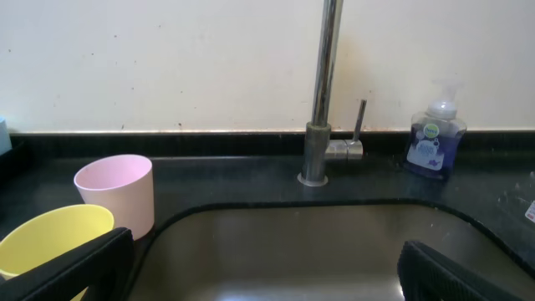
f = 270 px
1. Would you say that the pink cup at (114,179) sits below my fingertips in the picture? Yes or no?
No
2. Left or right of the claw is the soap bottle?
Right
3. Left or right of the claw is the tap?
Right
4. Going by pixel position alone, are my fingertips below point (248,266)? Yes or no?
No
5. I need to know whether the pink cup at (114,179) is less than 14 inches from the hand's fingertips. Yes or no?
Yes
